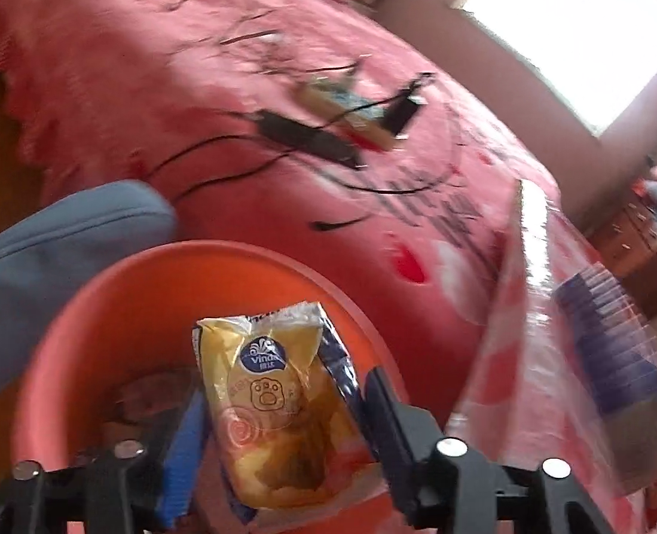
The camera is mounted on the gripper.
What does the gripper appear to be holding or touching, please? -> A yellow Vinda packet
Tell me the distance from the camera to the orange-pink basin @ (106, 314). -> 16.5 cm
does the bed @ (189, 75) sit further than 75 cm away from the lens -> no
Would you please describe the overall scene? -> A black two-fingered gripper is positioned over a round orange tub with a yellow Vinda packet at its opening. Behind it is a large surface covered in pink and red fabric, with black cables and small devices lying on it. A bright window and some brown wooden furniture with drawers are visible at the right.
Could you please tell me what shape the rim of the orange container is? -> Round
